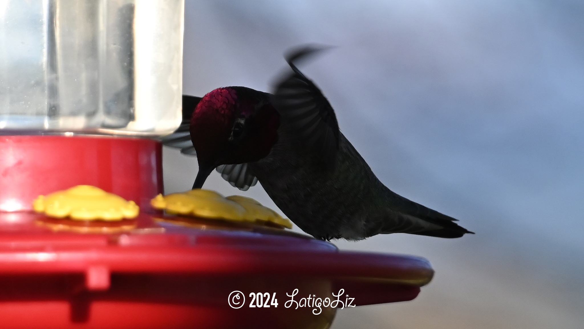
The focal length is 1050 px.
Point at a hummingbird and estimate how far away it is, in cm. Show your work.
Position in the image: (298, 158)
Edges: (183, 95), (461, 236)
Span in pixels = √((461 - 183)² + (236 - 95)²) = 312 px
Actual span ≈ 8.7 cm
Depth = focal length · actual span / span in pixels = 1050 · 8.7 / 312 = 29.3 cm
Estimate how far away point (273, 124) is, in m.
0.285
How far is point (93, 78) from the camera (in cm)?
21.5
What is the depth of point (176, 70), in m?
0.230
